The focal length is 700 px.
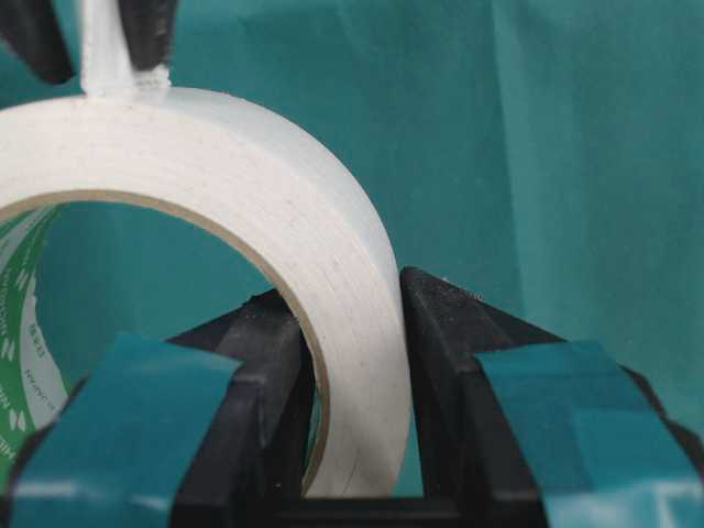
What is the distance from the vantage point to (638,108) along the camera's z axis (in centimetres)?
34.7

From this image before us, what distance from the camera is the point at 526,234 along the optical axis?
35.6cm

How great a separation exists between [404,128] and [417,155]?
0.57 inches

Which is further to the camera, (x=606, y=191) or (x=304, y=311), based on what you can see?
(x=606, y=191)

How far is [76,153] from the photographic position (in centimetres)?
10.9

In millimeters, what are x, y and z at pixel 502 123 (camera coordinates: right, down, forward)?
(79, -66, 344)

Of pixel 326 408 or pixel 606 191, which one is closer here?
pixel 326 408

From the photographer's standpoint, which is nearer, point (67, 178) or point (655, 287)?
point (67, 178)

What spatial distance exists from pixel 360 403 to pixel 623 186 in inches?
10.79

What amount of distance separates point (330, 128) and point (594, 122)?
0.130 metres

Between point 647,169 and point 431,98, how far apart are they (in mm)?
115

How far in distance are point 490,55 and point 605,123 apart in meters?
0.068

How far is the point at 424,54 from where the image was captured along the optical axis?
330 mm

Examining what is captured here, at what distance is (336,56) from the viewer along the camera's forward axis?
32.8 cm

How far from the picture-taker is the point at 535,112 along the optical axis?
1.137ft

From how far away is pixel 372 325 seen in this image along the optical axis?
0.391 ft

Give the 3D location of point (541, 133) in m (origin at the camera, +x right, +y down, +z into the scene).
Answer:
(0.099, -0.062, 0.349)

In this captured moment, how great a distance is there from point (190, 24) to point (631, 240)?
23.9 centimetres

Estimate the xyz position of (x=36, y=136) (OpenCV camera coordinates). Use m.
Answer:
(-0.046, -0.019, 0.108)

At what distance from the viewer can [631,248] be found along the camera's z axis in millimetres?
358

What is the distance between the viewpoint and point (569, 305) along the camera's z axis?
36.5 centimetres
